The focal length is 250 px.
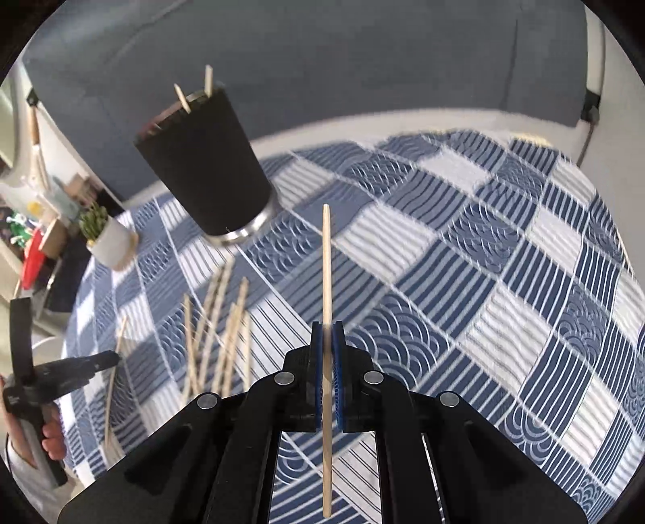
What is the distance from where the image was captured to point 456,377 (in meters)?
0.16

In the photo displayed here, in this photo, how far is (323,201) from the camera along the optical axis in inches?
11.09

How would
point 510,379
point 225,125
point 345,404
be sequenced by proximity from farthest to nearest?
point 225,125 > point 510,379 > point 345,404

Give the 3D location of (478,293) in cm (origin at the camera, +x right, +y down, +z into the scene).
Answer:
(13.6, 2.1, 18.4)

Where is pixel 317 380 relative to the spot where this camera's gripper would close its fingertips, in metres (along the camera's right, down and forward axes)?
(-0.002, 0.003, -0.048)

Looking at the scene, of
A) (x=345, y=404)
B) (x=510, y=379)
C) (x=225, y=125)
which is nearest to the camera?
(x=345, y=404)

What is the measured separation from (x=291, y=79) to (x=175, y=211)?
0.29 meters

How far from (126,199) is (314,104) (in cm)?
53.7

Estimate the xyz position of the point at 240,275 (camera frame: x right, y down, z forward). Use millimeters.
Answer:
(-87, 7, 255)

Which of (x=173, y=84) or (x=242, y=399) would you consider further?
(x=173, y=84)

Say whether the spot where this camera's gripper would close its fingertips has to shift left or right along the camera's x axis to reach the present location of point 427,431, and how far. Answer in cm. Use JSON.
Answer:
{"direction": "right", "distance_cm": 3.3}

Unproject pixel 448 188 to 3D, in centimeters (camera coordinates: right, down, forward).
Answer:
(14.5, -9.1, 24.7)

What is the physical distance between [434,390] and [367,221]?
17.3 centimetres

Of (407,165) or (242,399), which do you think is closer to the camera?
(242,399)

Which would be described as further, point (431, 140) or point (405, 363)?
point (431, 140)

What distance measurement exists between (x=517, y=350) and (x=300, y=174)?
32.0 centimetres

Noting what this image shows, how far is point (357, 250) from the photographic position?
236 millimetres

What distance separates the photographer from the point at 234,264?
26.5 cm

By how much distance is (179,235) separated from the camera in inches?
12.74

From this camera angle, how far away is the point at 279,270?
0.25m

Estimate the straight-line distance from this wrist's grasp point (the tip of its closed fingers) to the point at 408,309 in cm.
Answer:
9.7

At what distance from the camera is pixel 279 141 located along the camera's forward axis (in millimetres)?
401

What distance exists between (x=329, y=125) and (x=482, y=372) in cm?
41.6

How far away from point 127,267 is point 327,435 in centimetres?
40.8

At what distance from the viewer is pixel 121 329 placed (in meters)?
0.26

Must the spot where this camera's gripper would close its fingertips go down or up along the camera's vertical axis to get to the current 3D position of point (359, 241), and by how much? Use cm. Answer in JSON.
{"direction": "up", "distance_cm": 6.3}

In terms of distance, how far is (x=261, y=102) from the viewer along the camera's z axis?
337mm
